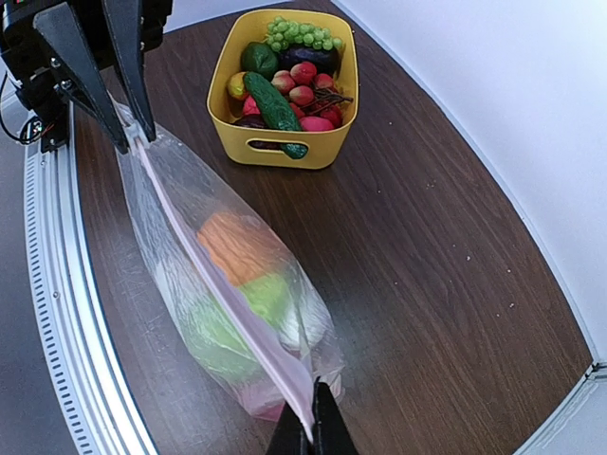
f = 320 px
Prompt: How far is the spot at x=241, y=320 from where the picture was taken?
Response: 2.6in

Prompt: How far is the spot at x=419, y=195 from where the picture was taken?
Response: 20.0in

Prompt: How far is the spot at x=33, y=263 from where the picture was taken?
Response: 15.6in

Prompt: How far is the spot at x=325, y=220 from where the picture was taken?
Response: 18.7in

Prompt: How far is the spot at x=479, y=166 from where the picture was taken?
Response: 21.7in

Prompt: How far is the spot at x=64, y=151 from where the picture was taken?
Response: 19.1in

